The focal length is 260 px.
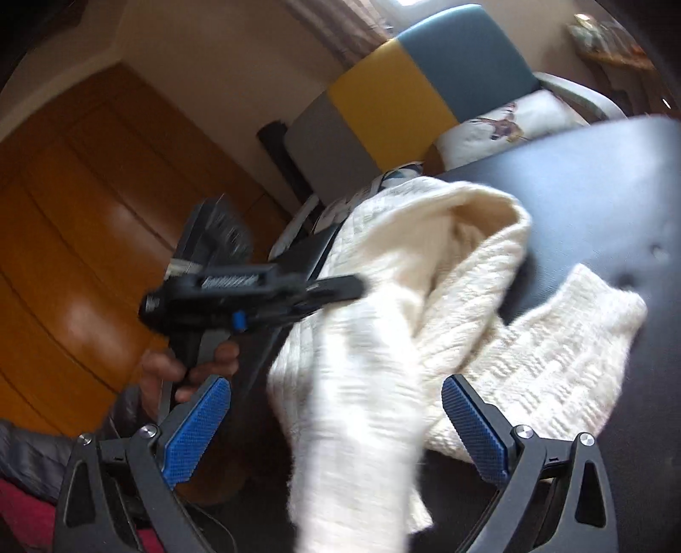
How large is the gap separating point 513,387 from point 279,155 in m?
1.34

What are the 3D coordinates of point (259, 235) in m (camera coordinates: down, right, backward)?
(-0.387, -0.477, -1.588)

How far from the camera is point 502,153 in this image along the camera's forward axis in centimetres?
29.6

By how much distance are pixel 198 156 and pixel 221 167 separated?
0.19m

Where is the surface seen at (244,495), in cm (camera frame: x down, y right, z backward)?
(21.8, -9.9, -21.2)

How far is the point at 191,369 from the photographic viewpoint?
17.3 cm

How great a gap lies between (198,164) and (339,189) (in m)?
0.98

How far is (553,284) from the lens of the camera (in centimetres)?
14.6

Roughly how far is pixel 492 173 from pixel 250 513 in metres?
0.50

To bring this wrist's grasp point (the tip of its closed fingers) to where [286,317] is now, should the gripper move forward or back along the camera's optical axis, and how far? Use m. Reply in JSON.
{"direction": "forward", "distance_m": 0.035}

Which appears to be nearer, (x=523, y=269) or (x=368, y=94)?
(x=523, y=269)

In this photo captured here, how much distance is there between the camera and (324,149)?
978 millimetres

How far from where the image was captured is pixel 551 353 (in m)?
0.11

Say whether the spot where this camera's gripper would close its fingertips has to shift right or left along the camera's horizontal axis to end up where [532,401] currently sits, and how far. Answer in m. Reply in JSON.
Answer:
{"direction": "right", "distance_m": 0.109}

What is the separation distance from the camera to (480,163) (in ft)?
1.05

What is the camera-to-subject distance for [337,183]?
1069 millimetres

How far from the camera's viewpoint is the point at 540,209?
0.19 metres

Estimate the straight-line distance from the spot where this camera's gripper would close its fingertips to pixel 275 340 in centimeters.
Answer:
27.8

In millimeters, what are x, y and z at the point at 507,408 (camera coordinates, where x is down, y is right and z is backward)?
(63, 97, -114)

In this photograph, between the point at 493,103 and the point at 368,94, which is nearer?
the point at 493,103

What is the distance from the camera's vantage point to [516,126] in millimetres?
431

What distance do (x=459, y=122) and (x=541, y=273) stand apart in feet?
2.54

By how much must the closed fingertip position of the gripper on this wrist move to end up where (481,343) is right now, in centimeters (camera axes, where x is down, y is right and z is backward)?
(-0.5, 9.8, -2.7)

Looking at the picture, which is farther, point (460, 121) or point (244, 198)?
point (244, 198)

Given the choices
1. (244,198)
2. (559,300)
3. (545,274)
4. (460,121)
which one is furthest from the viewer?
(244,198)

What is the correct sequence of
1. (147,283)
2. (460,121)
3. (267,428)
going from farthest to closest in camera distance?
(147,283) → (460,121) → (267,428)

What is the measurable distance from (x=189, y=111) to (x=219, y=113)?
290mm
